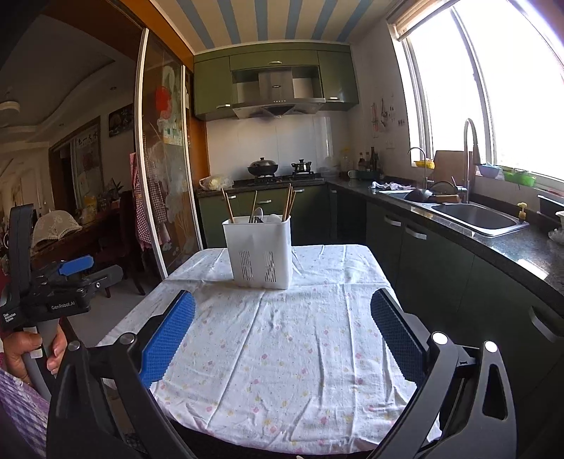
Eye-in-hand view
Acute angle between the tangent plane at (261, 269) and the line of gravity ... 2°
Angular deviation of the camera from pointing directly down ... 73°
